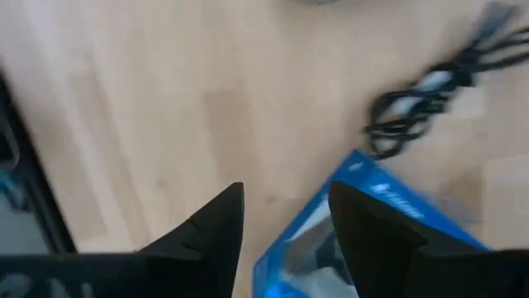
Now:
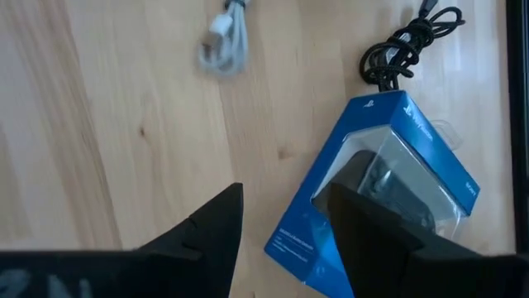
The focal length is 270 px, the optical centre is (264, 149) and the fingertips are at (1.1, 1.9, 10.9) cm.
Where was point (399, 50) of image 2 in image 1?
[418, 102]
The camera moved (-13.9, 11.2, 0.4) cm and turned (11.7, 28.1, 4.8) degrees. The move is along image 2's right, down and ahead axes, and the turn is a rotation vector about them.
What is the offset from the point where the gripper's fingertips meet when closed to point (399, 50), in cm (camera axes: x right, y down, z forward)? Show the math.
In image 1: (418, 102)
Lens distortion: small
With the camera's turn undone = (418, 102) rotated by (-11.7, -28.1, -4.8) degrees = (269, 155)
Disparity in x = 269 - 399 = -130 px
Pixels from centre = 269 - 264 = 5 px
Depth = (focal length × move right - pixels from centre × move ahead) / disparity = (270 × (-13.9) - 5 × 0.4) / (-130) = (-3753 - 2) / (-130) = -3755 / (-130) = 28.9 cm
Right of the camera ≈ 14.7 cm
Down from the camera ≈ -10.7 cm
Offset = (right, down, depth) - fingertips = (14.7, -10.7, 28.9) - (1.1, 1.9, 10.9) = (13.6, -12.6, 18.0) cm
Between the fingers? no
